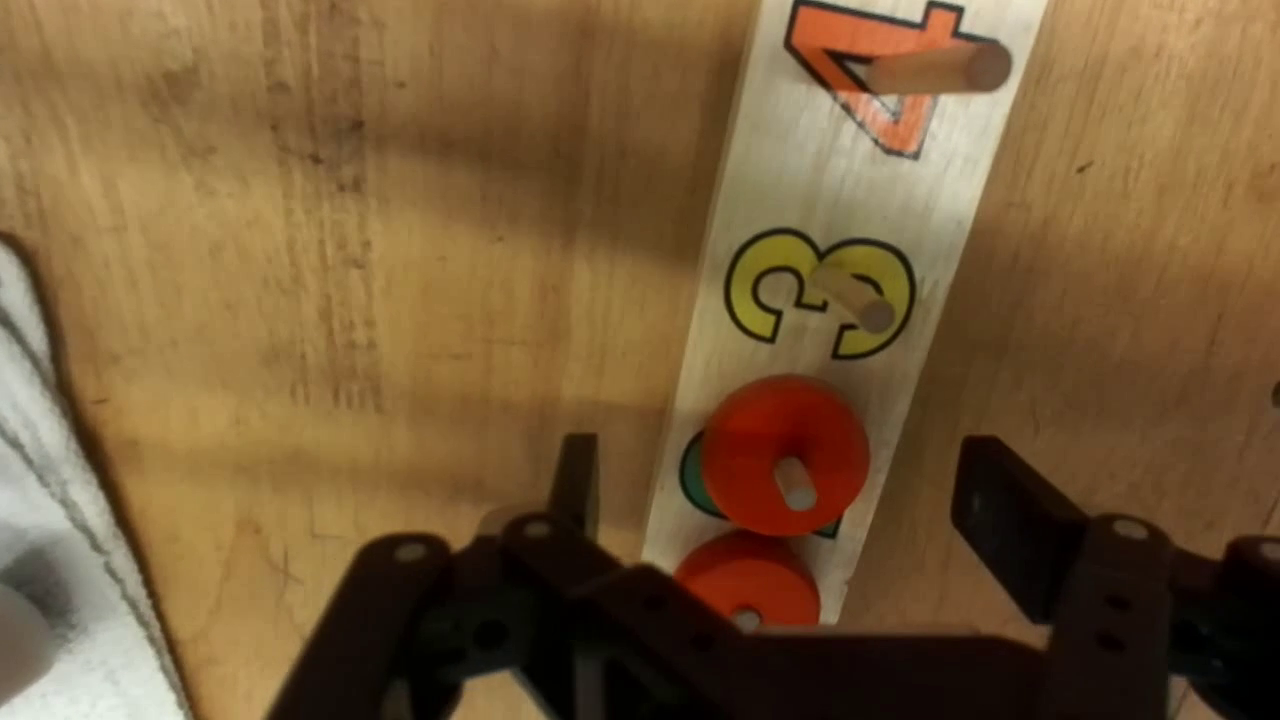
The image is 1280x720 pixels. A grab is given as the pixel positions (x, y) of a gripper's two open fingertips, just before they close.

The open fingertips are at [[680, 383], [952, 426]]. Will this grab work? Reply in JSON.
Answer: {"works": false, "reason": "slips"}

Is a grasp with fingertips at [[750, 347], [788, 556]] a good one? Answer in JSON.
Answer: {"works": true}

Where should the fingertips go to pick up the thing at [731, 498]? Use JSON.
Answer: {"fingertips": [[642, 457], [920, 454]]}

